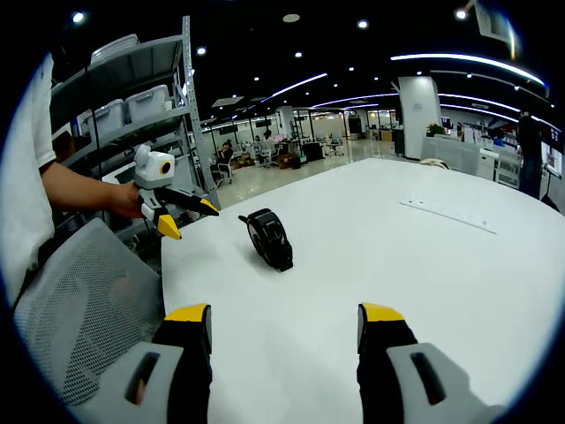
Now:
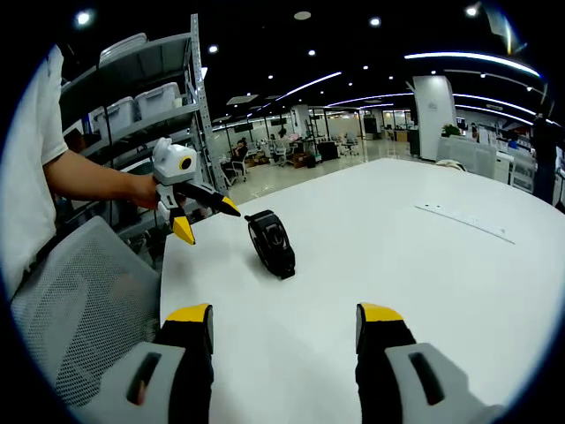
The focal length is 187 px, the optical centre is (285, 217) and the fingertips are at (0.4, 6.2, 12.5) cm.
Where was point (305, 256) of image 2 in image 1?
[301, 253]
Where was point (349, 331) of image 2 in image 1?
[348, 329]
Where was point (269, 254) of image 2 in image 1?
[269, 249]
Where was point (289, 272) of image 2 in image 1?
[288, 265]
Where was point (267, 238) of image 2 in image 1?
[267, 234]
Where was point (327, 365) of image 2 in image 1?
[324, 362]
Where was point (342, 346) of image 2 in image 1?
[339, 343]
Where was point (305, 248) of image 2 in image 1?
[299, 245]
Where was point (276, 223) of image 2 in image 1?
[275, 220]
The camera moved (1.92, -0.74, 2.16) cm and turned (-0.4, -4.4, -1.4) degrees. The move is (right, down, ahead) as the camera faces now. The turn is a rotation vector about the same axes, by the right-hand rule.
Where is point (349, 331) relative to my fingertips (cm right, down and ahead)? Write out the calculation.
Match in image 1: (348, 329)
Lens distortion: too large to triangulate
Estimated depth ≈ 16.9 cm
Right of the camera ≈ 7.0 cm
Down from the camera ≈ 12.5 cm
From the fingertips = (right, down, depth) - fingertips = (7.0, 12.5, 16.9) - (0.4, 6.2, 12.5) = (6.6, 6.3, 4.4) cm
Between the fingers? no
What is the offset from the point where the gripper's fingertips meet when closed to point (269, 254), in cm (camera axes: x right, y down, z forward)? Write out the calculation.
Match in image 1: (269, 249)
Lens distortion: small
Corrected for the turn = (269, 249) rotated by (0.4, 4.4, 1.4) degrees = (283, 247)
Shift in x = 283 - 269 = 14 px
Pixels from centre = 283 - 285 = -2 px
Depth = (focal length × move right - pixels from centre × move ahead) / shift = (187 × 1.92 - (-2) × 2.16) / 14 = (359.04 - (-4.32)) / 14 = 363.36 / 14 = 26.0 cm
Right of the camera = (x - centre x) × depth / focal length = (269 - 285) × 26.0 / 187 = -2.2 cm
Down from the camera = (y - centre y) × depth / focal length = (254 - 217) × 26.0 / 187 = 5.1 cm
From the fingertips = (right, down, depth) - fingertips = (-2.2, 5.1, 26.0) - (0.4, 6.2, 12.5) = (-2.6, -1.1, 13.5) cm
Between the fingers? no
